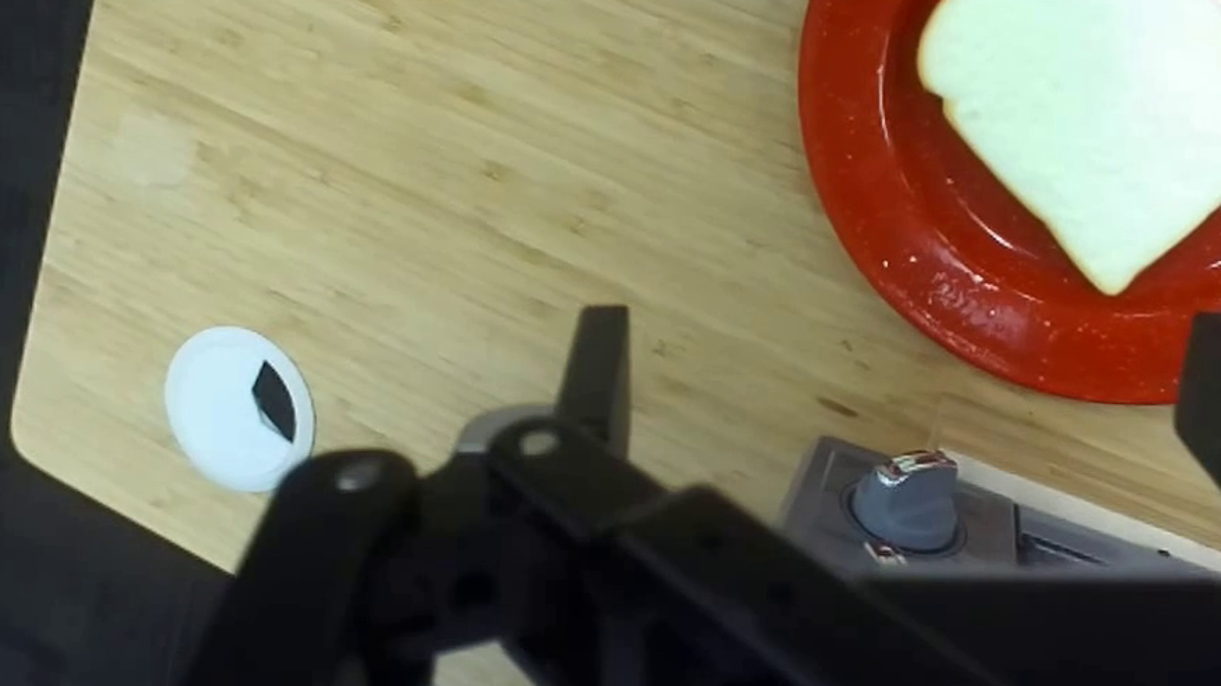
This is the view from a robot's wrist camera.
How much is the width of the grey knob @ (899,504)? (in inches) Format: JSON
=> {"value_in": 1.4}
